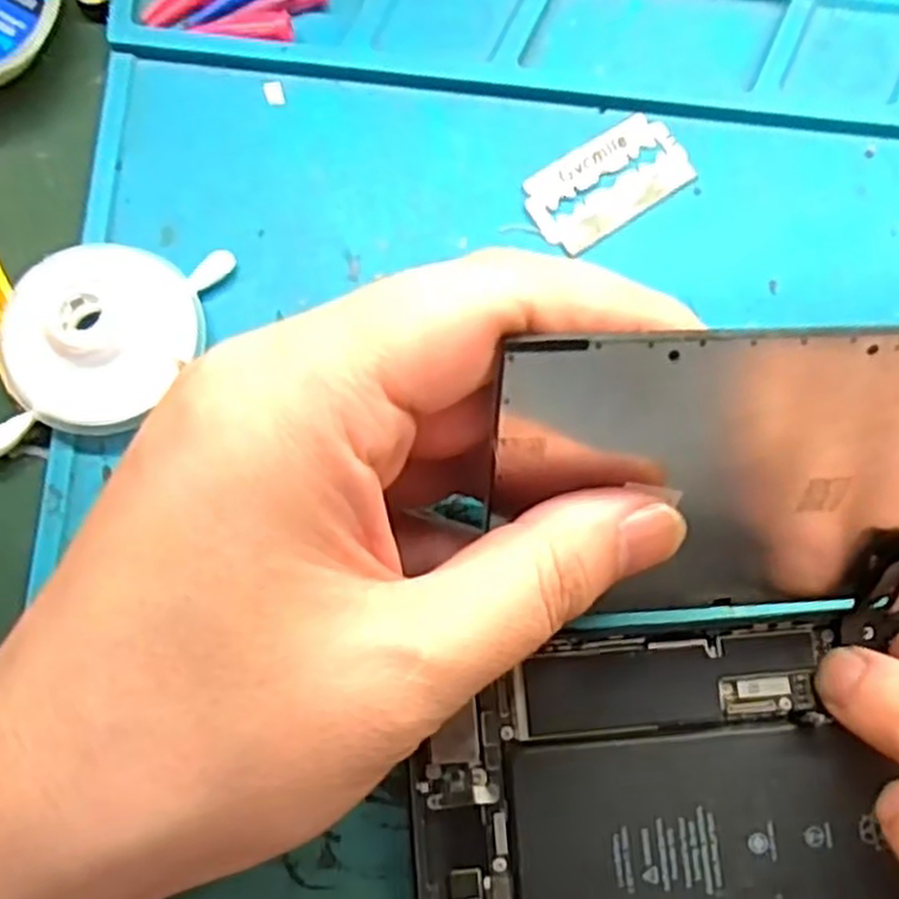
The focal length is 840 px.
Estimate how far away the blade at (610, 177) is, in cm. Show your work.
Opposite edges: (535, 228), (675, 138)
Physical size ≈ 4.1 cm
Size in the image = √((675 - 535)² + (228 - 138)²) = 166 px
Depth = focal length · physical size / size in the image = 840 · 4.1 / 166 = 20.7 cm
